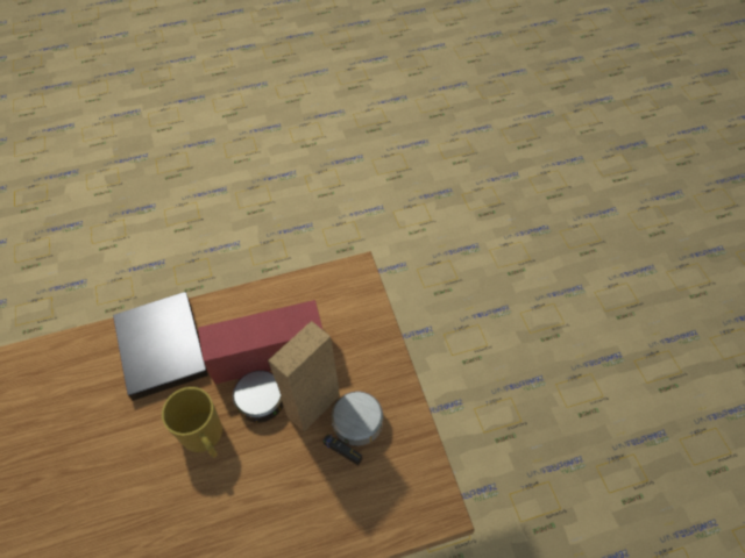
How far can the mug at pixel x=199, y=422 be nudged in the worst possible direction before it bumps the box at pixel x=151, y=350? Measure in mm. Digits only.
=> 59
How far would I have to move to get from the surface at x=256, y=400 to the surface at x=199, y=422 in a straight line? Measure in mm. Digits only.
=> 108
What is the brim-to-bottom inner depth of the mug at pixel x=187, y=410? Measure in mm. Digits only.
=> 89
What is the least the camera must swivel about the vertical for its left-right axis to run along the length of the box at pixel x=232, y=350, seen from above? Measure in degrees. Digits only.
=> 15
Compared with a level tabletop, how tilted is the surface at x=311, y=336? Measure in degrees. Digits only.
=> 0
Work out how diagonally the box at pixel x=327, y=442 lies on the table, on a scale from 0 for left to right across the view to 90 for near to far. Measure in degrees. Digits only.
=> 32
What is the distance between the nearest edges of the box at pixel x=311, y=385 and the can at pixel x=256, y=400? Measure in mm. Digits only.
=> 14
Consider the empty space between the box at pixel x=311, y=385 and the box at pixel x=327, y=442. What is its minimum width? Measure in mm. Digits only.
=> 38
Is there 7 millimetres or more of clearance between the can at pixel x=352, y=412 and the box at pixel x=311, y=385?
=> yes
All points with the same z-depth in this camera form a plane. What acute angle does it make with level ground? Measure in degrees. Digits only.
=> 33
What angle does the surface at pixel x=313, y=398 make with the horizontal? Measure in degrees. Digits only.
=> 90
